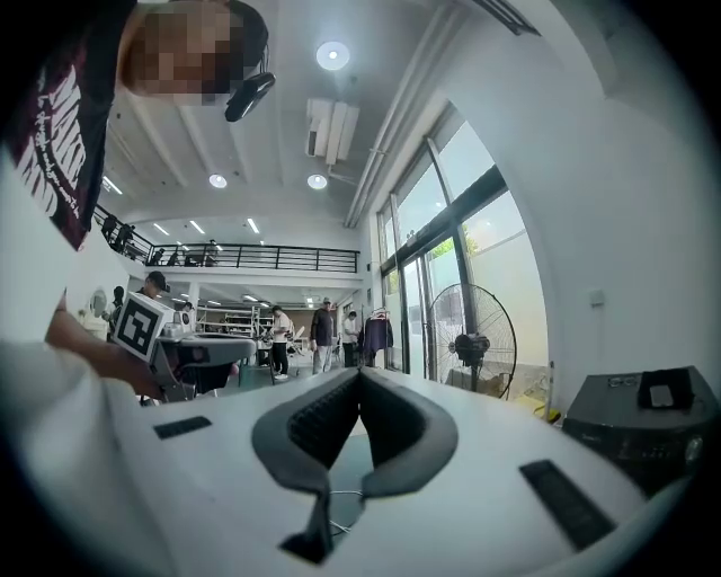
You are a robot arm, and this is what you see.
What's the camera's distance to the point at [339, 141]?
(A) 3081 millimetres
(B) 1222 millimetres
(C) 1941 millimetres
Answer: A
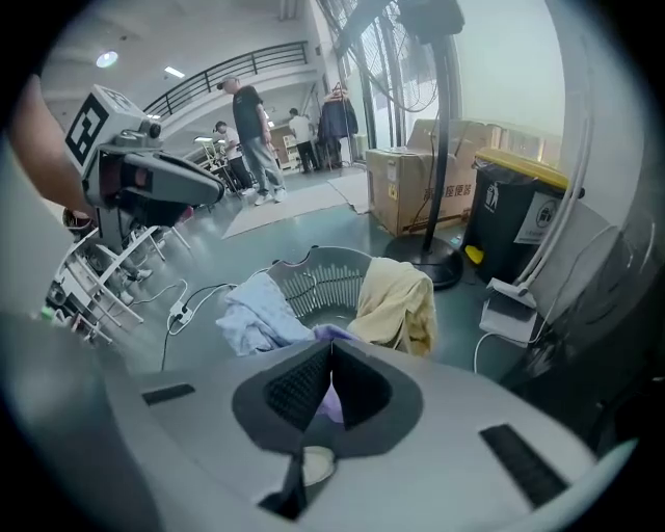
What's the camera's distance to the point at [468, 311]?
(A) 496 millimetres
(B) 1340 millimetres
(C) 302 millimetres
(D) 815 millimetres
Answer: A
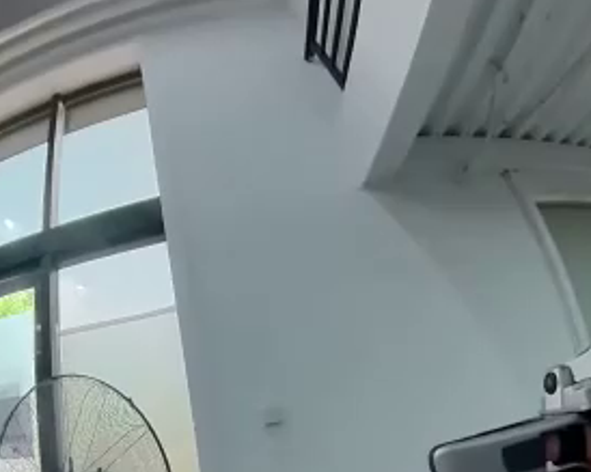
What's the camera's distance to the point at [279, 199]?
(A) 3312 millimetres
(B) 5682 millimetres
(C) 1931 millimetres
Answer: C
